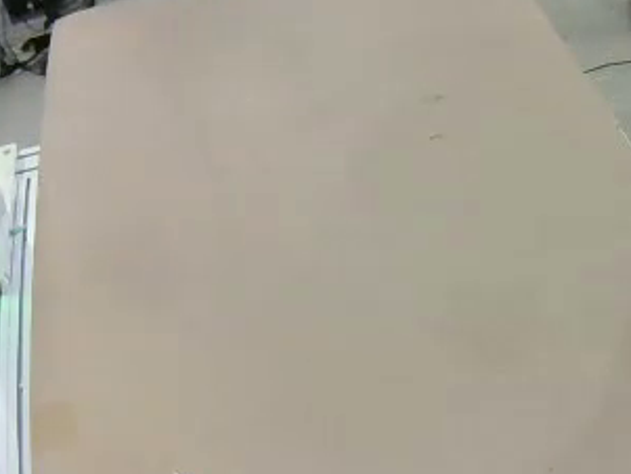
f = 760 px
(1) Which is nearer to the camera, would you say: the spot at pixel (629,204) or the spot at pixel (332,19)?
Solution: spot at pixel (629,204)
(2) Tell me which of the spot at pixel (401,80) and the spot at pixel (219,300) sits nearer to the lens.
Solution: spot at pixel (219,300)
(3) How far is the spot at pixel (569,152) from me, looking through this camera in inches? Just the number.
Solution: 28.2
